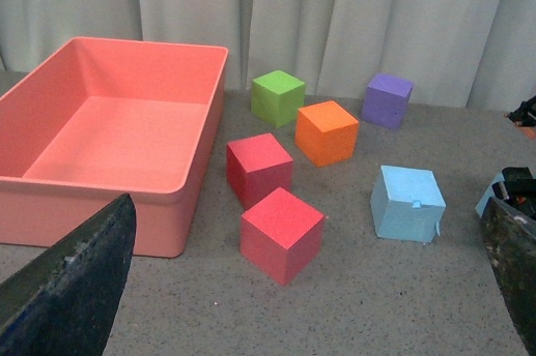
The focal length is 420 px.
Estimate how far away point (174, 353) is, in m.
0.34
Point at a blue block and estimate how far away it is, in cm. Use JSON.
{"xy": [406, 198], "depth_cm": 43.3}
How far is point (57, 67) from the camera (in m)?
0.58
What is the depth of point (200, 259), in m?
0.42
